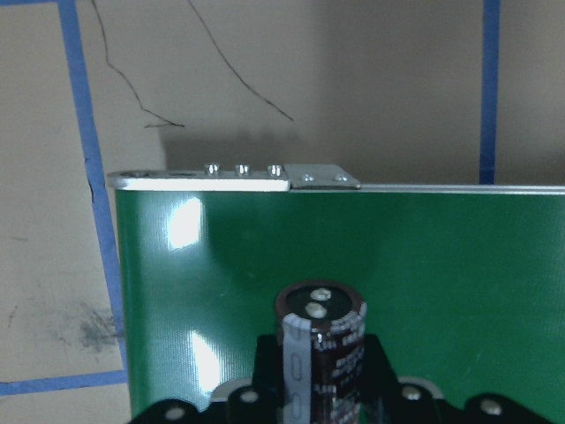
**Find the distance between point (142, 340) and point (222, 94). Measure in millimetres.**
142 millimeters

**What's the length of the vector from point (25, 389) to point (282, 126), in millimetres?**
247 millimeters

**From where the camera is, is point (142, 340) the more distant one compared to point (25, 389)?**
no

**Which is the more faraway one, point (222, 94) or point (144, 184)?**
point (222, 94)

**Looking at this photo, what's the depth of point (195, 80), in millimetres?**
238 millimeters

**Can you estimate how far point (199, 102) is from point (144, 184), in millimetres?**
84 millimeters

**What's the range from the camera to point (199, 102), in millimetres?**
241 millimeters

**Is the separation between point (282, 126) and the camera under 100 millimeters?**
no

